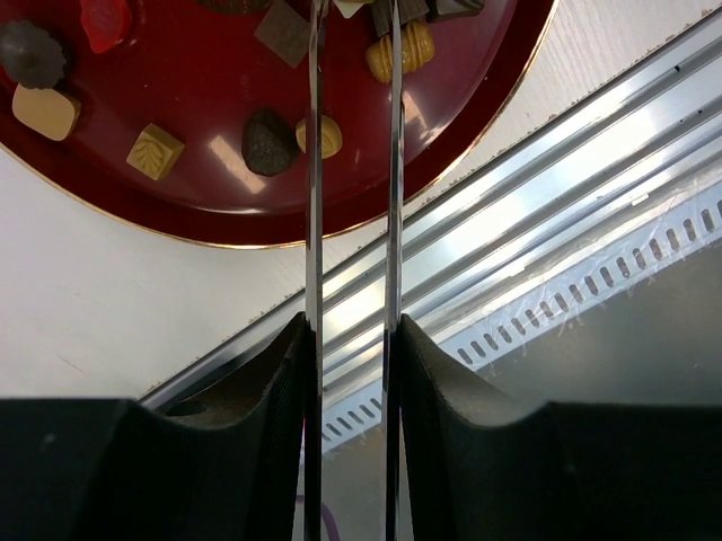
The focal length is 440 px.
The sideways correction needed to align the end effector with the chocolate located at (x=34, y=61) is 14.8 cm to the left.
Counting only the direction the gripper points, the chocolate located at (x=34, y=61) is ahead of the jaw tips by 12.5 cm.
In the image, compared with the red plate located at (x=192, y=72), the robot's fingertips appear lower.
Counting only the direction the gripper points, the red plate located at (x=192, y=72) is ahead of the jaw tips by 14.3 cm.
